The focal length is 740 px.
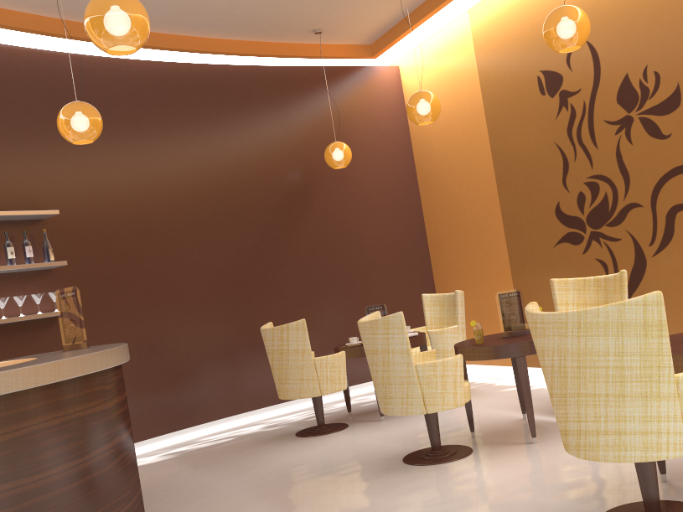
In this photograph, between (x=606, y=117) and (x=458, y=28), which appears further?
(x=458, y=28)

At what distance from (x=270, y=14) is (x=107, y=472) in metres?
5.03

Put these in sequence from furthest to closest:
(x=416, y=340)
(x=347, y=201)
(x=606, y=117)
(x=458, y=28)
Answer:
(x=347, y=201), (x=458, y=28), (x=416, y=340), (x=606, y=117)

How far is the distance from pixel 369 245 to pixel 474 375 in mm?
1921

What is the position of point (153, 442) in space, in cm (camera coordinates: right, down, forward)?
(-181, 180, 719)

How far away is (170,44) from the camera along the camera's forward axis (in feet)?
24.7

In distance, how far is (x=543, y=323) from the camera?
10.2 feet

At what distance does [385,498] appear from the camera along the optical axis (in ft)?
13.8

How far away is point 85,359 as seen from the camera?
12.3 feet

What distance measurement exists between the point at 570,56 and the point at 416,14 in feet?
6.50

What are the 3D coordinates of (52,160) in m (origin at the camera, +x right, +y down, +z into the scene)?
(-2.60, -0.86, 6.81)

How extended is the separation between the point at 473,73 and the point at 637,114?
89.0 inches

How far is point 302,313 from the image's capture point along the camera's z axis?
324 inches

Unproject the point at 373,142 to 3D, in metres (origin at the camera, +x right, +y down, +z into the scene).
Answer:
(0.38, -1.35, 8.89)

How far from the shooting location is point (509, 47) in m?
7.26

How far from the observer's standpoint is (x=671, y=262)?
19.1 feet

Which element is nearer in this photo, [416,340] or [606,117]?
[606,117]

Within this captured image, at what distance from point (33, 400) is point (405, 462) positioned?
2.45 meters

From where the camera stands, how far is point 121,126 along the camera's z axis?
733 cm

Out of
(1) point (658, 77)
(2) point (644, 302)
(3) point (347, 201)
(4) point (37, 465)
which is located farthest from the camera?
(3) point (347, 201)

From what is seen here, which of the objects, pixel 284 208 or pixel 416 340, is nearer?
pixel 416 340

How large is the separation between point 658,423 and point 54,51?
20.4 feet

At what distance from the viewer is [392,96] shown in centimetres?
907
